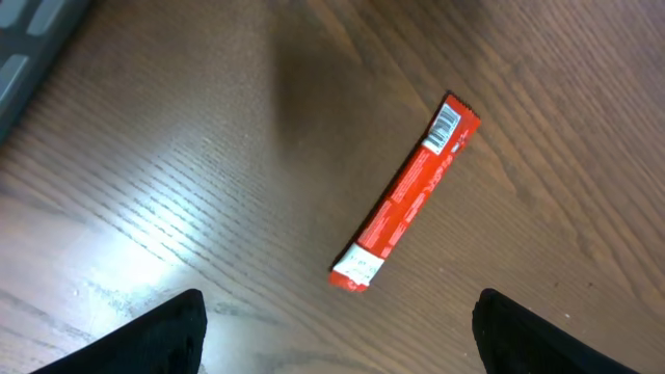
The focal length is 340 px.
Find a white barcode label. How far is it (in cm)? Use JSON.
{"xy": [447, 121], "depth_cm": 23.3}
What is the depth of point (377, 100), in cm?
22.8
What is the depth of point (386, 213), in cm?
23.6
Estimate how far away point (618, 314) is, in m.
0.322
